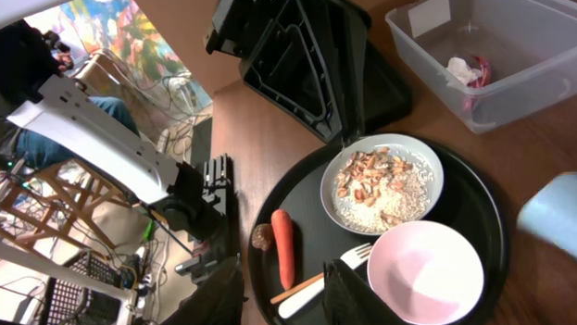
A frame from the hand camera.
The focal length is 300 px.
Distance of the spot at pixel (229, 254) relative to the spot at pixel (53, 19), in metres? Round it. 2.8
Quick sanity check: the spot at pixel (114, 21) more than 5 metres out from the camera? no
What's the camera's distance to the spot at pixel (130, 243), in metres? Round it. 2.1
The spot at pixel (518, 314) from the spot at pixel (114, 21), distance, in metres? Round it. 2.9
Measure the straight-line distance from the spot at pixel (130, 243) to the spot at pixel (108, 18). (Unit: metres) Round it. 1.8
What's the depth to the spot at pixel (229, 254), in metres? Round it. 0.5
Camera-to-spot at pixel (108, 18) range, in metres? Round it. 2.3
